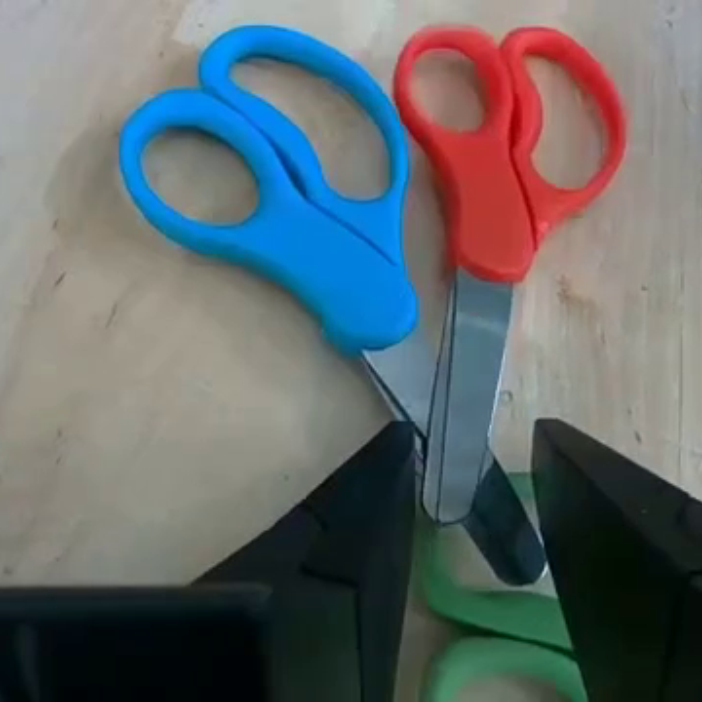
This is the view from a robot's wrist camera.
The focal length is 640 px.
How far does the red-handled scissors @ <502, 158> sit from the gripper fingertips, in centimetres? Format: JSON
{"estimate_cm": 6.6}
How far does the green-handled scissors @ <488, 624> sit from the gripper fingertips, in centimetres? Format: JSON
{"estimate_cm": 2.8}
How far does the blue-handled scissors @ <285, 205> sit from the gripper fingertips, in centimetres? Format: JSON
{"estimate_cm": 6.0}
